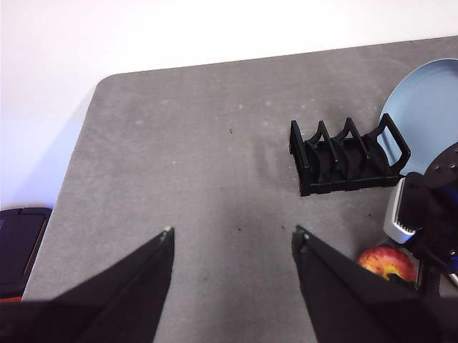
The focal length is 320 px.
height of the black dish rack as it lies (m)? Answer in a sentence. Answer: Its top is 0.078 m up.
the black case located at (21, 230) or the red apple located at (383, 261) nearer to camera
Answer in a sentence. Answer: Pretty sure it's the red apple.
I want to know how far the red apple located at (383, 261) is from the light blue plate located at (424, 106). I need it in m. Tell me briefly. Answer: Around 0.313 m, point to point.
